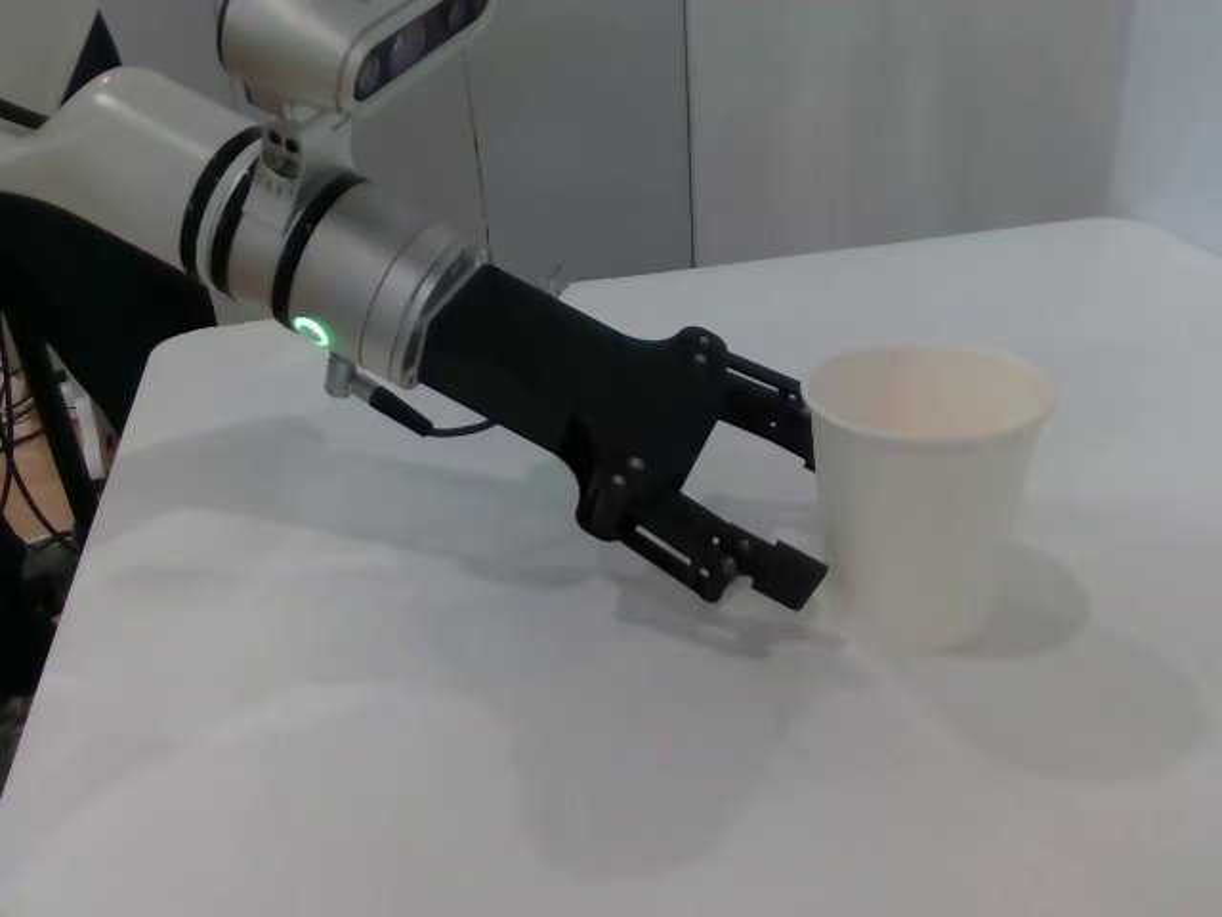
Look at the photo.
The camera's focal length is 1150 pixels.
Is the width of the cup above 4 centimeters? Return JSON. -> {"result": true}
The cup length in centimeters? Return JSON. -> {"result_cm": 9.9}
